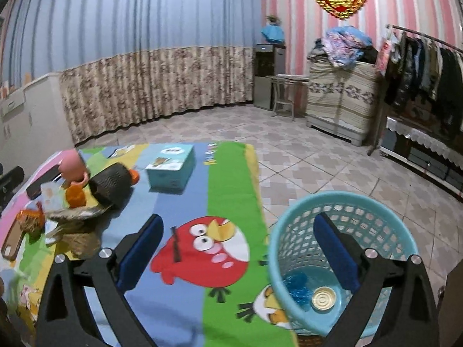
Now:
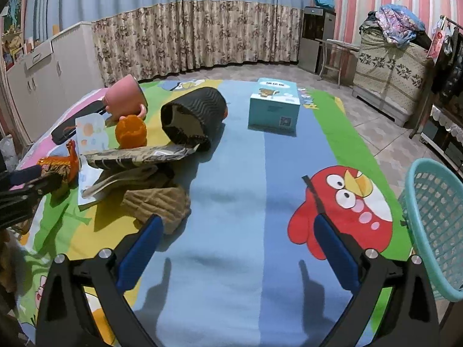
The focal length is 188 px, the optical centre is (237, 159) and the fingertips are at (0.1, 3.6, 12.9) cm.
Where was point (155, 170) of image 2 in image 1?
[82, 223]
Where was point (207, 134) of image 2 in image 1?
[113, 200]
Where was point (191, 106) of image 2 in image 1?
[101, 181]
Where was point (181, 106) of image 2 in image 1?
[95, 182]
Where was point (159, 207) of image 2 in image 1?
[79, 243]
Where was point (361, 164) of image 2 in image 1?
[233, 213]
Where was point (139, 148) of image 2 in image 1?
[78, 208]
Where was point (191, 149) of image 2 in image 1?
[103, 210]
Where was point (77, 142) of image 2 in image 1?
[42, 202]
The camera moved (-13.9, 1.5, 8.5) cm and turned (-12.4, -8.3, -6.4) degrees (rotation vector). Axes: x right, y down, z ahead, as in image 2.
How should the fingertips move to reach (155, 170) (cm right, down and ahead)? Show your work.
Same point in image 1: (82, 223)
Lens distortion: too large to triangulate
Depth ~ 16.9 cm
Right of the camera ~ -7.9 cm
Down from the camera ~ 1.0 cm
Offset = (right, down, depth) - fingertips = (-7.9, 1.0, 16.9) - (0.1, 3.6, 12.9) = (-8.0, -2.6, 4.0) cm
Would the fingertips close on that exact spot? no
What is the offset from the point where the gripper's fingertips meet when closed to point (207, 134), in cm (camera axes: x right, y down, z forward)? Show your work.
Same point in image 1: (113, 200)
Lens distortion: too large to triangulate
Depth ~ 21.5 cm
Right of the camera = (x - centre x) * depth / focal length = (207 - 237) * 21.5 / 188 = -3.4 cm
Down from the camera = (y - centre y) * depth / focal length = (134 - 159) * 21.5 / 188 = -2.9 cm
Offset = (right, down, depth) - fingertips = (-3.4, -2.9, 21.5) - (0.1, 3.6, 12.9) = (-3.5, -6.5, 8.6) cm
Would the fingertips close on that exact spot? no
